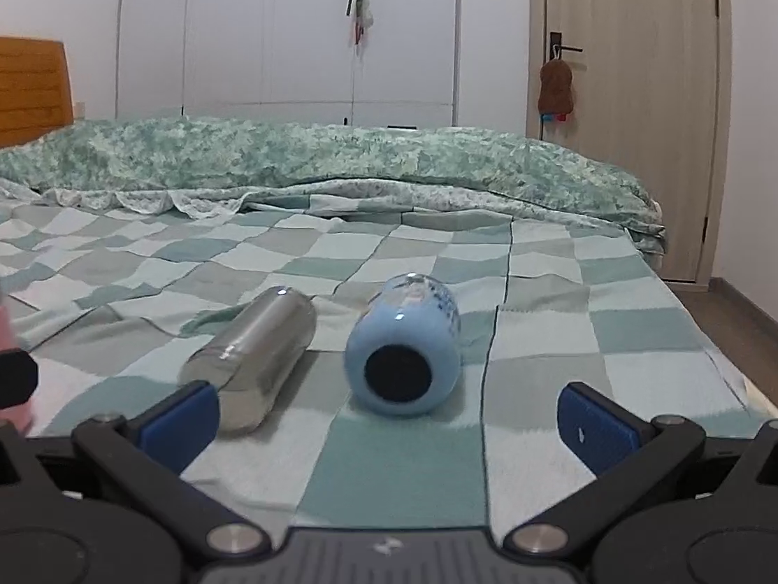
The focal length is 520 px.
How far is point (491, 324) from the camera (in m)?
0.500
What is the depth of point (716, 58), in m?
1.833
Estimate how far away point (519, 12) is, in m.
1.953
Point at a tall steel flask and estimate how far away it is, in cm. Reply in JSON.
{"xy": [250, 359], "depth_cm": 32.1}
